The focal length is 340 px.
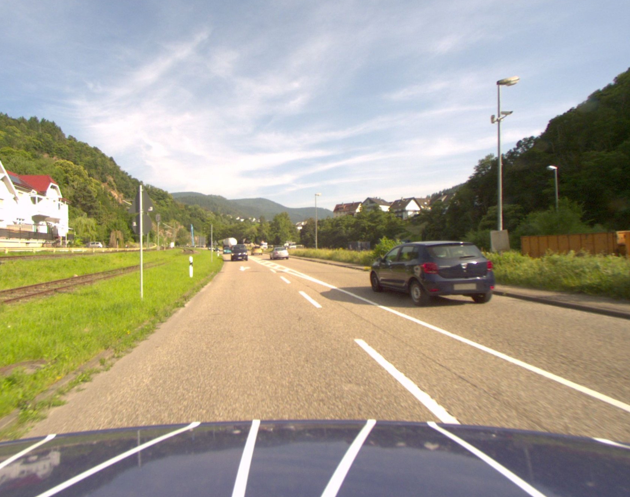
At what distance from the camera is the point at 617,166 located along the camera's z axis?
80.4 metres

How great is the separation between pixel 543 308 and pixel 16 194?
5295 centimetres

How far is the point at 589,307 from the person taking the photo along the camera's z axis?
8293 mm

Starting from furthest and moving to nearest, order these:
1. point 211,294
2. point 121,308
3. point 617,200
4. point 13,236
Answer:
1. point 617,200
2. point 13,236
3. point 211,294
4. point 121,308

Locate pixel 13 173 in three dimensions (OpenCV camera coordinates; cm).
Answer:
(-4591, -1143, 4456)

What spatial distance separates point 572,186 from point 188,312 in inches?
3933

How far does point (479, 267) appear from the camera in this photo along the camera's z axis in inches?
271

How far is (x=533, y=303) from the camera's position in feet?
22.8

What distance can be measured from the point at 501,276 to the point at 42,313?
10.1 metres

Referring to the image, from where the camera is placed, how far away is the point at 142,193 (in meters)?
8.34

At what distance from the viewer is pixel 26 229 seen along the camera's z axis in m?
36.0

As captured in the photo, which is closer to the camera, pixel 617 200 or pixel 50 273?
pixel 50 273

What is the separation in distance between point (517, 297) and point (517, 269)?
52cm

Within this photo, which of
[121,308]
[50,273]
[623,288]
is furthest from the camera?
[50,273]

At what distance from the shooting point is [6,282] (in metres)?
11.8

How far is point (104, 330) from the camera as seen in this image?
5.93 metres

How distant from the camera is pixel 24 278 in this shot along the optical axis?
13.0 meters

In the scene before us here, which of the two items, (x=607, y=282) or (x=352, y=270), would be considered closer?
(x=607, y=282)

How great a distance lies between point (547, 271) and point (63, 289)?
52.1ft

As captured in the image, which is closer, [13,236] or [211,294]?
[211,294]

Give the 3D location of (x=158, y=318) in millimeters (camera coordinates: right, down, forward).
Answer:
(-3748, 1646, 7491)

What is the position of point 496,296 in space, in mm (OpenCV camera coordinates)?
(3155, 872, 6841)

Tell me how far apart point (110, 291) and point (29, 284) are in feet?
16.1
